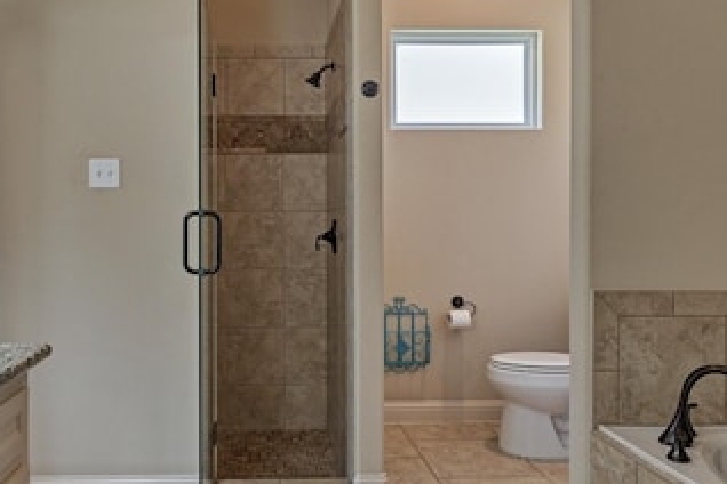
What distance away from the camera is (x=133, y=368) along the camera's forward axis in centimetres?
241

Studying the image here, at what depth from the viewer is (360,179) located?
8.17ft

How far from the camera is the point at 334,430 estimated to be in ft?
9.87

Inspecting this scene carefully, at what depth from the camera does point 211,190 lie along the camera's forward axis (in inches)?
96.6

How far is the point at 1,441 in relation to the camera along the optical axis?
118 centimetres

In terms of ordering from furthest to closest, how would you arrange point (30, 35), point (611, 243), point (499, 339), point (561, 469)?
point (499, 339) > point (561, 469) > point (30, 35) > point (611, 243)

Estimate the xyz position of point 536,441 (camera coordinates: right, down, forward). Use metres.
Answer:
(0.76, 0.90, 3.10)

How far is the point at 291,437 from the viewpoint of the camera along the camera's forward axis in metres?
3.17

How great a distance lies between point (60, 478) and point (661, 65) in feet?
8.13

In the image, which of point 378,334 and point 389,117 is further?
point 389,117

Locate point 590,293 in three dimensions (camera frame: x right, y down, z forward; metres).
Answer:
(0.62, 0.14, 1.93)

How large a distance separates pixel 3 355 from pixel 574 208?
1575 mm

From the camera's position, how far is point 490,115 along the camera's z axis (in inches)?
141

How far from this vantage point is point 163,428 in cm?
243

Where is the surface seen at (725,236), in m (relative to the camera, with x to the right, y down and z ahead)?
(1.00, -0.02, 1.99)

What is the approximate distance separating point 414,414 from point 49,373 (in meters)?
1.91

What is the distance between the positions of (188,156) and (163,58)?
391 millimetres

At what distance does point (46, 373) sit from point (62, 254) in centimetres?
46

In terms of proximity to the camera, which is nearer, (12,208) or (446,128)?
(12,208)

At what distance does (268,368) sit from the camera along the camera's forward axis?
10.6ft

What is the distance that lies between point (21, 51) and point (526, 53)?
8.33ft

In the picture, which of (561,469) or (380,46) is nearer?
(380,46)

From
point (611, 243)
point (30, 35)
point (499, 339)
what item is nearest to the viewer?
point (611, 243)
